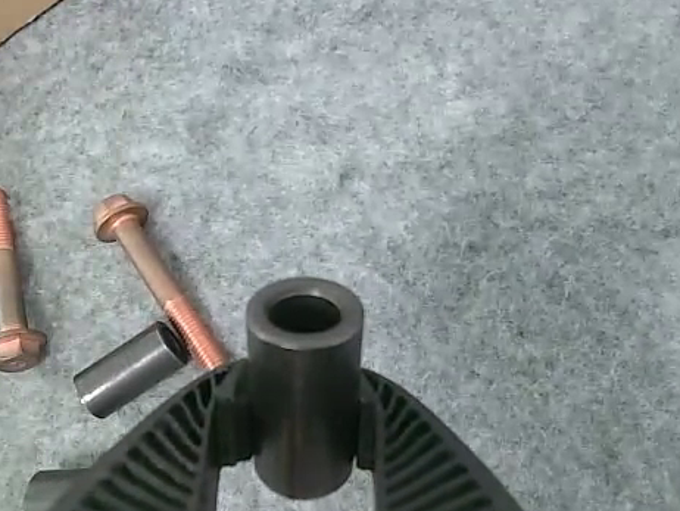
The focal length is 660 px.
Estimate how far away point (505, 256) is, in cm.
22.5
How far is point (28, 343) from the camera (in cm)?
23.4
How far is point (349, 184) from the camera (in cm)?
24.2
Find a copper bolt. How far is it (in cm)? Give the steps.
Pixel: (119, 215)
Edges: (103, 200), (224, 350)
Size in the image = sqrt((224 - 103)**2 + (350 - 200)**2) = 193 px
Physical size ~ 7.0 cm
Depth = focal length * physical size / size in the image = 660 * 7.0 / 193 = 23.9 cm
